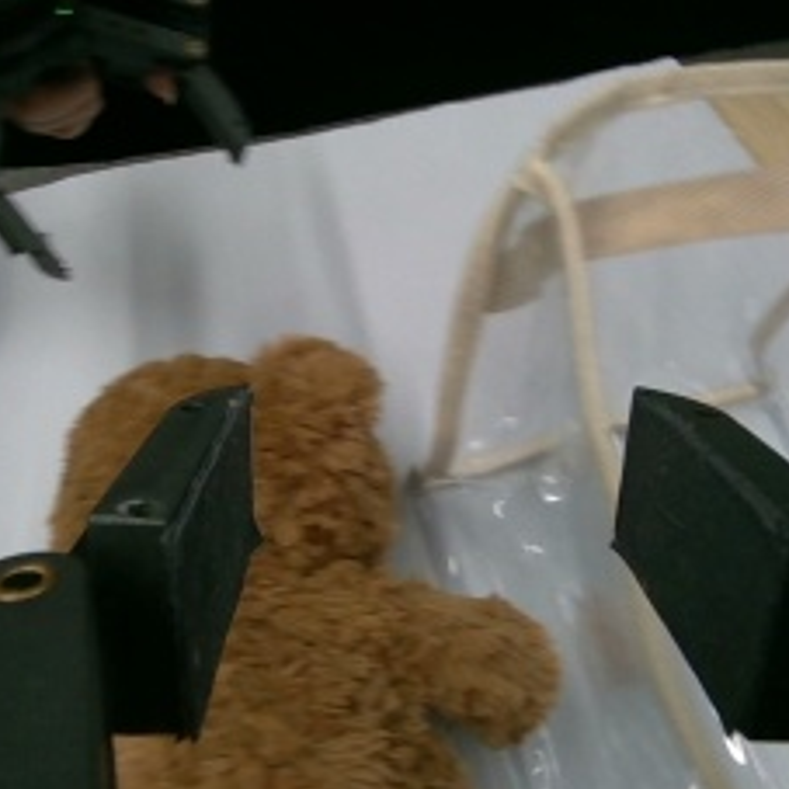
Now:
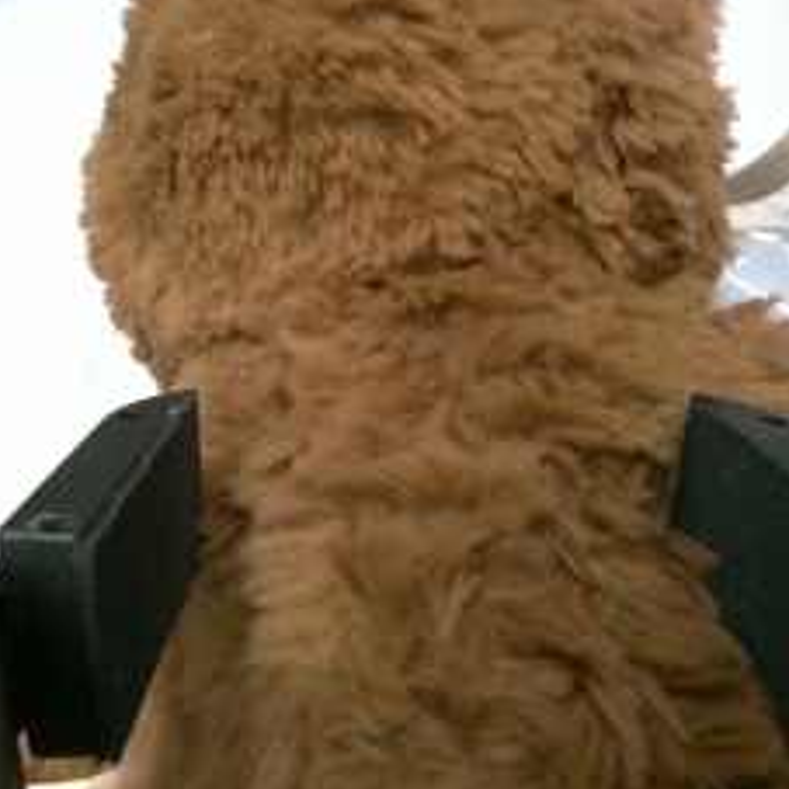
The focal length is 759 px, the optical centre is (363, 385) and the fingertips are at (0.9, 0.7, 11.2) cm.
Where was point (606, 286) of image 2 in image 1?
[283, 579]
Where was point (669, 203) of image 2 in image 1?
[329, 528]
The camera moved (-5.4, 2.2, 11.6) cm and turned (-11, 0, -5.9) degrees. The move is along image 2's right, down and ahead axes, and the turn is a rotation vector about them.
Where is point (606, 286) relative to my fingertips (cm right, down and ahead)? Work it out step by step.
Same point in image 1: (283, 579)
Lens distortion: small
Corrected for the turn = (283, 579) rotated by (11, 0, 5.9) degrees = (274, 421)
Parallax in x = 274 − 606 = -332 px
Pixels from centre = 274 − 363 = -89 px
Depth = (focal length × move right − pixels from centre × move ahead) ÷ parallax = (759 × (-5.4) − (-89) × 11.6) ÷ (-332) = (-4098.6 − (-1032.4)) ÷ (-332) = -3066.2 ÷ (-332) = 9.2 cm
Right of the camera = (x − centre x) × depth ÷ focal length = (606 − 363) × 9.2 ÷ 759 = 2.9 cm
Down from the camera = (y − centre y) × depth ÷ focal length = (286 − 385) × 9.2 ÷ 759 = -1.2 cm
From the fingertips = (right, down, depth) − fingertips = (2.9, -1.2, 9.2) − (0.9, 0.7, 11.2) = (2.0, -1.9, -2.0) cm
Between the fingers? no
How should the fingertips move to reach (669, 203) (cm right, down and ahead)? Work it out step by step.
Same point in image 1: (329, 528)
Lens distortion: small
Corrected for the turn = (329, 528) rotated by (11, 0, 5.9) degrees = (323, 377)
Parallax in x = 323 − 669 = -346 px
Pixels from centre = 323 − 363 = -40 px
Depth = (focal length × move right − pixels from centre × move ahead) ÷ parallax = (759 × (-5.4) − (-40) × 11.6) ÷ (-346) = (-4098.6 − (-464)) ÷ (-346) = -3634.6 ÷ (-346) = 10.5 cm
Right of the camera = (x − centre x) × depth ÷ focal length = (669 − 363) × 10.5 ÷ 759 = 4.2 cm
Down from the camera = (y − centre y) × depth ÷ focal length = (203 − 385) × 10.5 ÷ 759 = -2.5 cm
From the fingertips = (right, down, depth) − fingertips = (4.2, -2.5, 10.5) − (0.9, 0.7, 11.2) = (3.3, -3.2, -0.7) cm
Between the fingers? no
